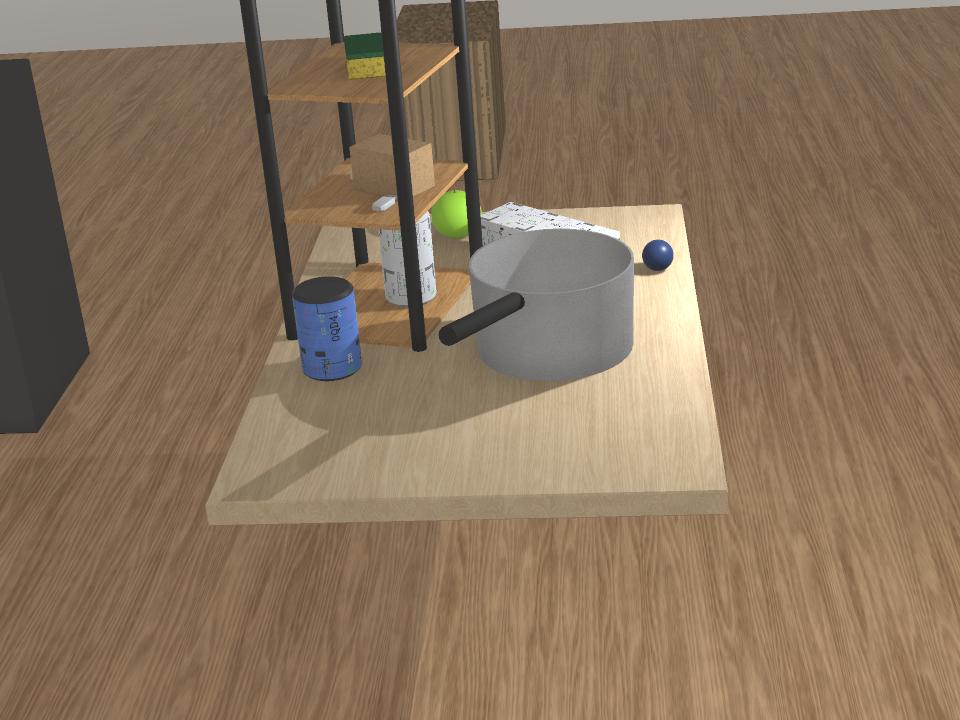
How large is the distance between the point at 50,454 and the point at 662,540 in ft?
4.584

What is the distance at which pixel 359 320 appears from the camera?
76.19 inches

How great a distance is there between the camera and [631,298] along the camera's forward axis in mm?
1786

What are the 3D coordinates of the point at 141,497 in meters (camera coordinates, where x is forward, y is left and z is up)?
(3.126, 0.713, -0.290)

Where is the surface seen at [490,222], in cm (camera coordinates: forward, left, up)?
(205.0, -1.4, 19.0)

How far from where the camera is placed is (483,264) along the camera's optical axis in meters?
1.852

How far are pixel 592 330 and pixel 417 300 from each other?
0.228 metres

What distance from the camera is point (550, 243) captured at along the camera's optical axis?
1891mm

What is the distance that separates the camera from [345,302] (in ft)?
5.787

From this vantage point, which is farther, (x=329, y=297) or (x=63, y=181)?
(x=63, y=181)

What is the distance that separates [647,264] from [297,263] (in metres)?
2.323

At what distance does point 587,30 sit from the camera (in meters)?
6.285

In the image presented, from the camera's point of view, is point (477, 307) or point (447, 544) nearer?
point (477, 307)

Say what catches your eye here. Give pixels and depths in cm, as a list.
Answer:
- USB stick (384, 203): 184.0 cm
- pot (555, 319): 172.4 cm

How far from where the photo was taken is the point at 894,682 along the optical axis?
2.443 meters

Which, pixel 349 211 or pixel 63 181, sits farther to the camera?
pixel 63 181

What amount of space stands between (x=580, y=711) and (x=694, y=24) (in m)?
4.375

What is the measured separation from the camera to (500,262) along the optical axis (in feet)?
6.161
